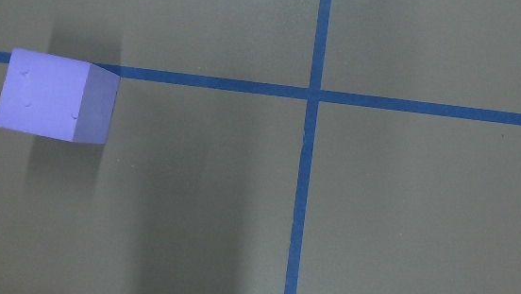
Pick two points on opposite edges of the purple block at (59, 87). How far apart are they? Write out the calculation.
Physical size: about 5.9 cm
Opposite edges: (49, 136), (66, 58)
Size in pixels = sqrt((66 - 49)^2 + (136 - 58)^2) = 80 px
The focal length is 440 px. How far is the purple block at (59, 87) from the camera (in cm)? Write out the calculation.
Distance from the camera = focal length * physical size / size in pixels = 440 * 5.9 / 80 = 32.5 cm
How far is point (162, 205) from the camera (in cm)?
37.1
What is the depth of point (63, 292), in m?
0.365
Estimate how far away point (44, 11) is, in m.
0.391
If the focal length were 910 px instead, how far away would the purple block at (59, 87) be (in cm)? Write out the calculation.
Distance from the camera = focal length * physical size / size in pixels = 910 * 5.9 / 80 = 67.1 cm
